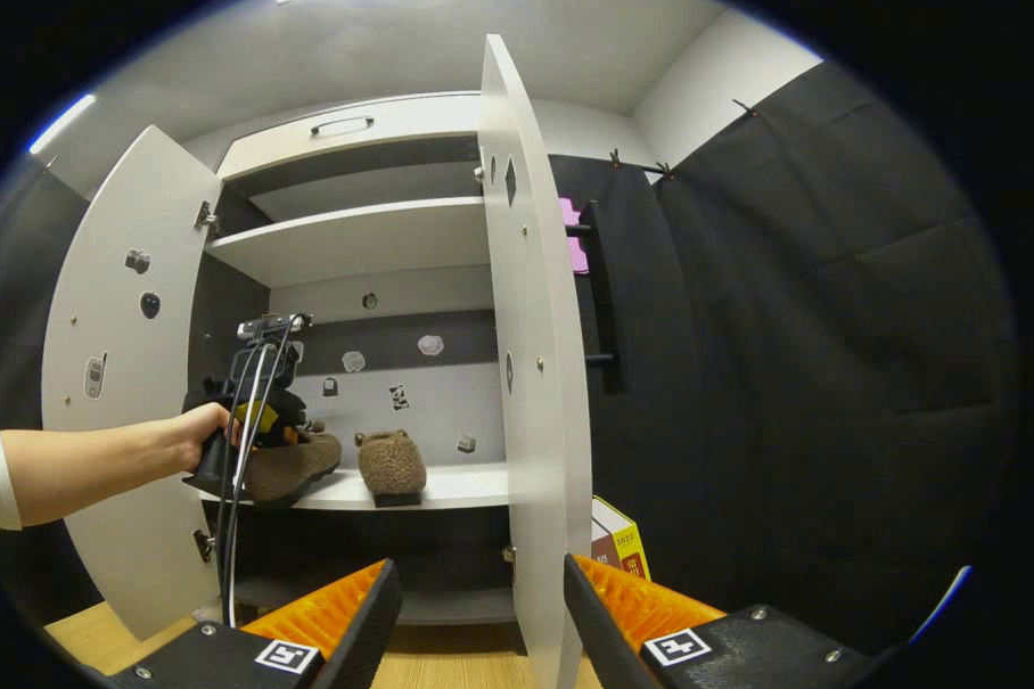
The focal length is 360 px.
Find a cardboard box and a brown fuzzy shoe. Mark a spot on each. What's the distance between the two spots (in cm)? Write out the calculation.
Cardboard box: pixel (615, 531), depth ≈ 42.4 cm
Brown fuzzy shoe: pixel (393, 468), depth ≈ 38.9 cm
Difference across the image ≈ 29.9 cm
Depth difference = 42.4 − 38.9 = 3.5 cm
Distance = √(difference across the image² + depth difference²) = √(29.9² + 3.5²) = 30.1 cm
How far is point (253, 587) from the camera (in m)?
0.457
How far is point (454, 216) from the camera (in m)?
0.485
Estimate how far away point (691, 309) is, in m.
0.848
